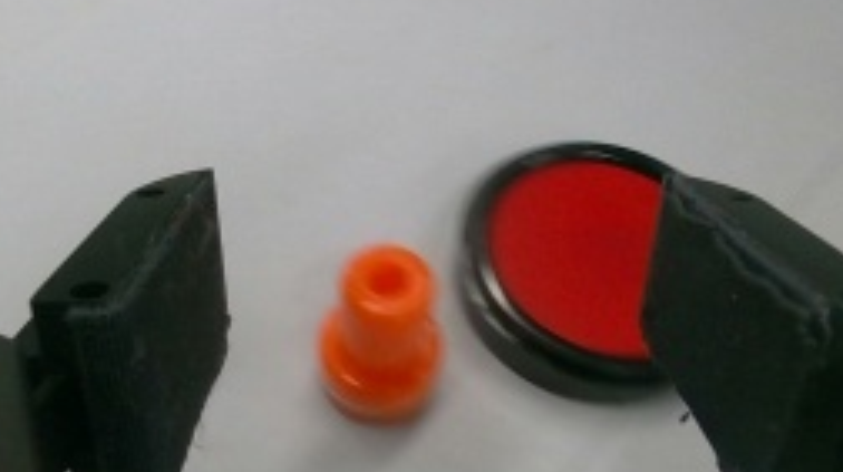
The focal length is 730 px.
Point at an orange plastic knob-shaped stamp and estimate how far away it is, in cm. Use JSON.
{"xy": [379, 339], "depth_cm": 14.4}
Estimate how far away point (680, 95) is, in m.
0.22
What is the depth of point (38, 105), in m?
0.20
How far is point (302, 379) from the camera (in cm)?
16.1
